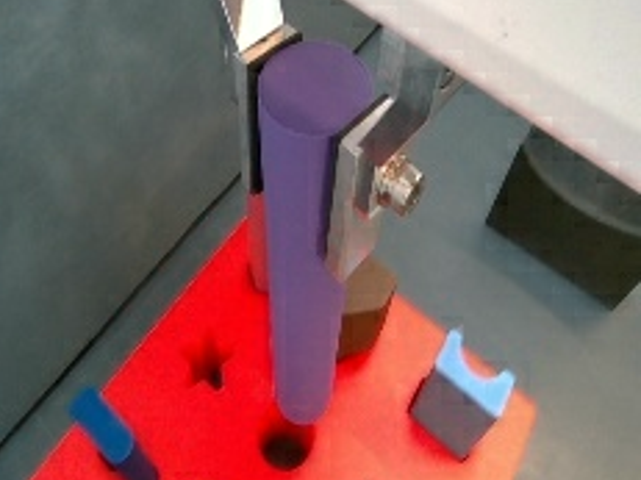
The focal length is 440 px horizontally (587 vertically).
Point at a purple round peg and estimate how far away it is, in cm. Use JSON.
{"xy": [309, 92], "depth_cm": 12.4}
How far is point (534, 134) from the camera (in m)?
0.43
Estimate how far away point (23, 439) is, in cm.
32.0
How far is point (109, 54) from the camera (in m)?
0.35
